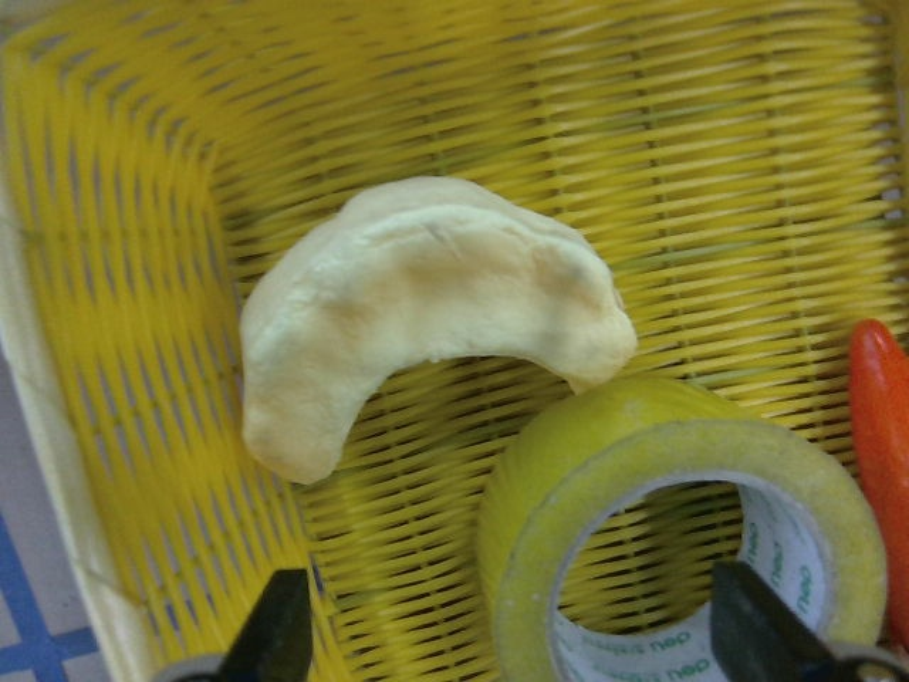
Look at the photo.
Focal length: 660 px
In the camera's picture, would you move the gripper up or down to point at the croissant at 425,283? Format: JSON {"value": "up"}
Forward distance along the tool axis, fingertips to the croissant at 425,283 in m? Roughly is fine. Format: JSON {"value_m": 0.02}
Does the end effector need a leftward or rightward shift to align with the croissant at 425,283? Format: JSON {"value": "left"}
